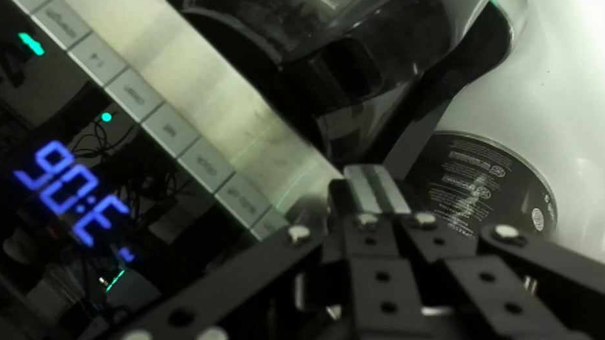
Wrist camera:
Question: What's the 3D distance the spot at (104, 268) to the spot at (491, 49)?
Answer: 26.5 cm.

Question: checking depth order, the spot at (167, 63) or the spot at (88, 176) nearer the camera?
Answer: The spot at (88, 176).

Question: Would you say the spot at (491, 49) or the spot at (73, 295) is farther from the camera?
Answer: The spot at (491, 49).

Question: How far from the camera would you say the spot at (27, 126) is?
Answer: 13.5 cm.

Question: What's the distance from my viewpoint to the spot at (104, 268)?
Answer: 13.5 cm.

